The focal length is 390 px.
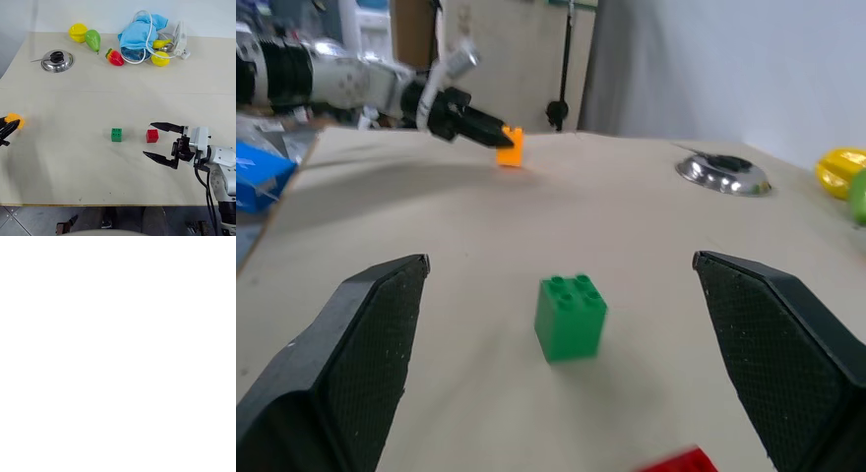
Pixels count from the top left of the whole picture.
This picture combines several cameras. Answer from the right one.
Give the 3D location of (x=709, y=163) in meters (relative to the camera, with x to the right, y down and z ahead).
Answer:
(0.242, -0.104, 0.573)

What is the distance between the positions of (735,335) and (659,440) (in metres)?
0.13

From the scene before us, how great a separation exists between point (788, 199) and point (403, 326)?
0.59m

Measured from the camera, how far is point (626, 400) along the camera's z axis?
212 mm

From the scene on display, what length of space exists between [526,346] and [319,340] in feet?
0.62

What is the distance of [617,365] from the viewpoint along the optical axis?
0.23 metres

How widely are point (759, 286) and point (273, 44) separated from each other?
1.476 feet

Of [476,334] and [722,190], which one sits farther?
[722,190]

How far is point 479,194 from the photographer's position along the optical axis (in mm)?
434

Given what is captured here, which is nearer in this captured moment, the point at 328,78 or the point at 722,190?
the point at 328,78

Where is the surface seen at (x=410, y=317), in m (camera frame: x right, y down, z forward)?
(-0.031, 0.020, 0.090)

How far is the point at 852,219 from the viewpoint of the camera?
1.590 ft

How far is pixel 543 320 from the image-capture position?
0.765 ft

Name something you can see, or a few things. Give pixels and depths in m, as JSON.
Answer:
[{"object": "green cube", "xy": [571, 316], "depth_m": 0.214}, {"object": "orange-yellow cube", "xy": [511, 146], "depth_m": 0.493}]

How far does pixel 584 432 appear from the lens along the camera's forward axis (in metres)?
0.19

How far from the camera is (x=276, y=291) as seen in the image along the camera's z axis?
26.4 cm

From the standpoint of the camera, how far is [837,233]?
44.1cm
